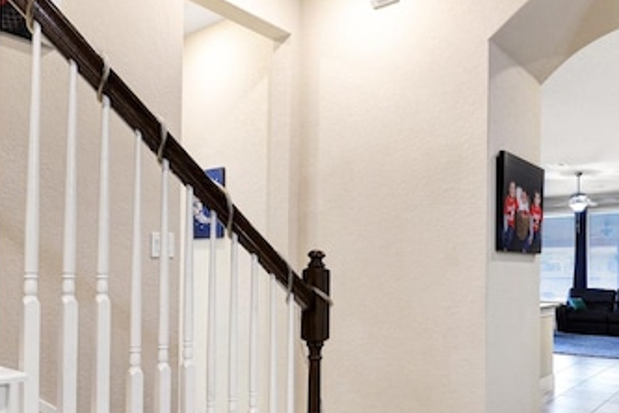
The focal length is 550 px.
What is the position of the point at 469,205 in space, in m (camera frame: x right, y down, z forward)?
(0.77, 0.00, 2.60)

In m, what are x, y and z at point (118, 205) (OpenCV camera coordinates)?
(-0.81, 0.01, 2.50)

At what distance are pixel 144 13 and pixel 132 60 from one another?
23cm

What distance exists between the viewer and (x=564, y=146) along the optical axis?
685 cm

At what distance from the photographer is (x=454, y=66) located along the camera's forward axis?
2.72 meters

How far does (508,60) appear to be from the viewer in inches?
110

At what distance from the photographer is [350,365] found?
2.97m

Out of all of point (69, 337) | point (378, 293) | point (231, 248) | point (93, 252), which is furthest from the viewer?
point (378, 293)

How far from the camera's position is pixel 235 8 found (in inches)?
123

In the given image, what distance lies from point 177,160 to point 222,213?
181mm

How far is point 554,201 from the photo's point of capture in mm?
10744

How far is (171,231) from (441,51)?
1607 mm

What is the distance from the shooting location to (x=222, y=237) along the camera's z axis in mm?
3688

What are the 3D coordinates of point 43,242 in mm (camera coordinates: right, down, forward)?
(-1008, 151, 2246)

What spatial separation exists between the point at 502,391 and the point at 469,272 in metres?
0.63

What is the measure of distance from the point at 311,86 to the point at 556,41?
136 centimetres

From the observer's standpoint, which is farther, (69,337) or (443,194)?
(443,194)

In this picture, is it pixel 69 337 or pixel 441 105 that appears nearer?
pixel 69 337

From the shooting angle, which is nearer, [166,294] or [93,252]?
[166,294]

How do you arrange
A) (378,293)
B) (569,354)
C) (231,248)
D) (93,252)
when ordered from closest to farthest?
(231,248)
(93,252)
(378,293)
(569,354)

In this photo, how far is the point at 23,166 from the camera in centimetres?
228

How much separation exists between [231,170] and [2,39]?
1552 mm

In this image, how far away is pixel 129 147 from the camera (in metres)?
2.56
